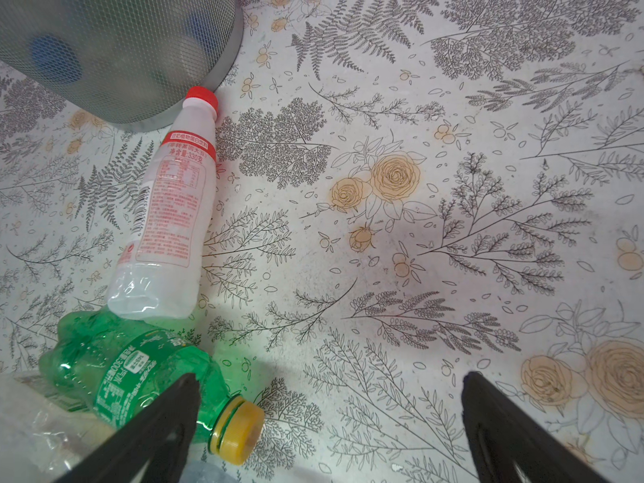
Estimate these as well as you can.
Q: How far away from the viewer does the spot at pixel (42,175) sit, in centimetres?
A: Approximately 34.4 cm
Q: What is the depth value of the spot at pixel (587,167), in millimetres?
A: Approximately 183 mm
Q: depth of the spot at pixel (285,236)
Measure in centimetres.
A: Approximately 23.3 cm
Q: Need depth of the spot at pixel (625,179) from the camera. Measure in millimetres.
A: Approximately 175 mm
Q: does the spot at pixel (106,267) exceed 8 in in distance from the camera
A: Yep
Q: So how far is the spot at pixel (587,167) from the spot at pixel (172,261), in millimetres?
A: Approximately 298 mm
